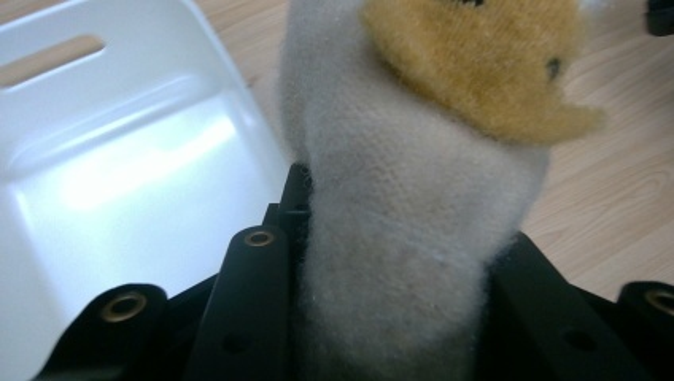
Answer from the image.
Depth check: which is nearer the camera, the spot at (x=135, y=59) or the toy near (x=412, y=159)?
Pretty sure it's the toy near (x=412, y=159).
Is the bin near (x=120, y=183) out past 40 centimeters from the camera?
No
What's the depth to the spot at (x=417, y=311)? Answer in centimetres.
I'd estimate 6.4 centimeters.
what's the real distance the bin near (x=120, y=183) to the toy near (x=412, y=159)
Answer in centimetres.
Roughly 26.5 centimeters.
If you stretched a string from the spot at (x=334, y=242) straight to the spot at (x=151, y=308), how long would it be? Answer in centimetres.
roughly 3.5 centimeters
please estimate depth for the spot at (x=367, y=327)
Answer in centimetres.
Roughly 6.6 centimeters from the viewpoint.
